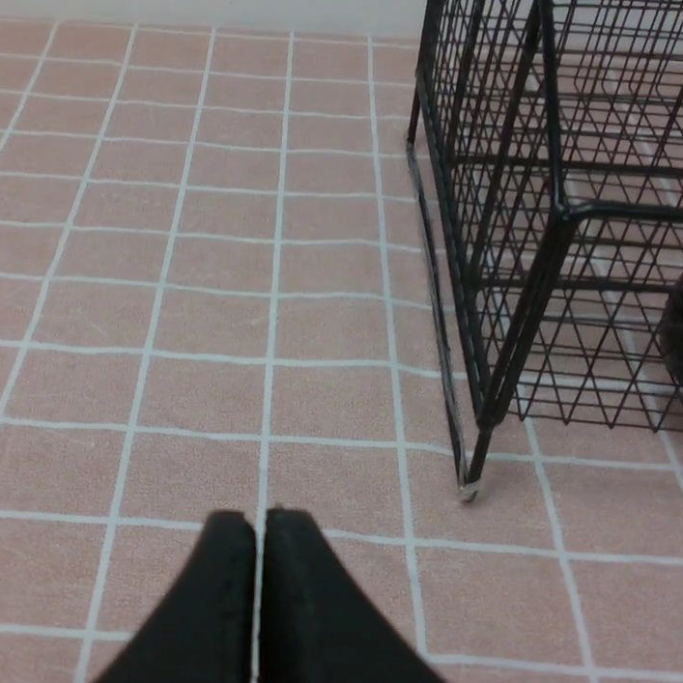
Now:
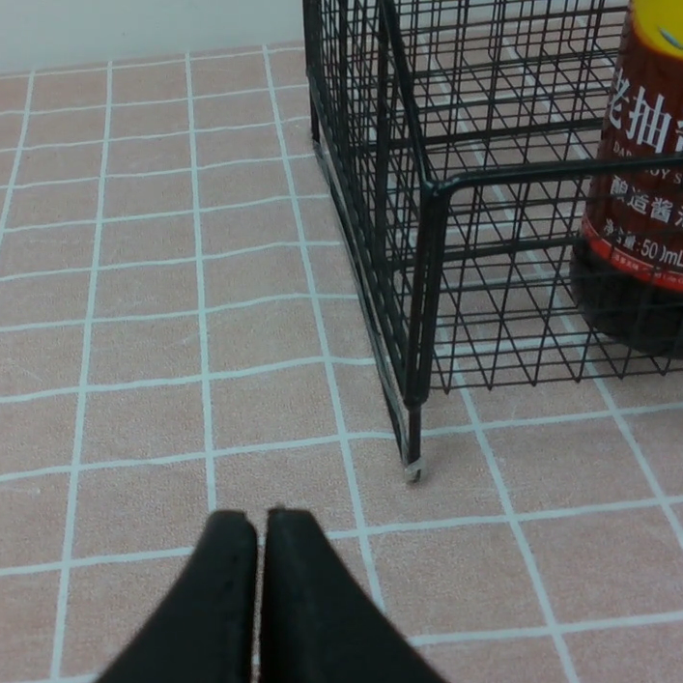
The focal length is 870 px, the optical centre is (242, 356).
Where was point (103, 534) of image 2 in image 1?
[152, 498]
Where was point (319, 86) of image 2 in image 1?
[428, 89]
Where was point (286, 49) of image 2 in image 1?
[390, 45]
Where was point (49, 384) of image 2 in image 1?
[116, 341]
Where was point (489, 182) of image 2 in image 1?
[616, 215]
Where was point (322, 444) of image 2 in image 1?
[379, 448]
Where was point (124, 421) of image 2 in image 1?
[185, 390]
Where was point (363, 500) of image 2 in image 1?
[414, 511]
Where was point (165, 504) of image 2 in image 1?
[216, 480]
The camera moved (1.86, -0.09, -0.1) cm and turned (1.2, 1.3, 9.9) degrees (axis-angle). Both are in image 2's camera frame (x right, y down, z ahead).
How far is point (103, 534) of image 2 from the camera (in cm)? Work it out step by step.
Same point in image 1: (152, 498)
Lens distortion: small
Without the rotation = (152, 498) rotated by (-1.2, -1.3, -9.9) degrees = (159, 532)
Parallax in x = 159 - 103 = 56 px
Pixels from centre = 159 - 242 = -83 px
Depth = (focal length * move right - pixels from centre * move ahead) / parallax = (870 * 1.86 - (-83) * (-0.1)) / 56 = (1618.2 - 8.3) / 56 = 1609.9 / 56 = 28.7 cm
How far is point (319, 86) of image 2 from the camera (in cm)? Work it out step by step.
Same point in image 1: (428, 89)
Lens distortion: small
Without the rotation = (428, 89) rotated by (-1.2, -1.3, -9.9) degrees = (360, 84)
Parallax in x = 360 - 319 = 41 px
Pixels from centre = 360 - 242 = 118 px
Depth = (focal length * move right - pixels from centre * move ahead) / parallax = (870 * 1.86 - 118 * (-0.1)) / 41 = (1618.2 - (-11.8)) / 41 = 1630 / 41 = 39.8 cm
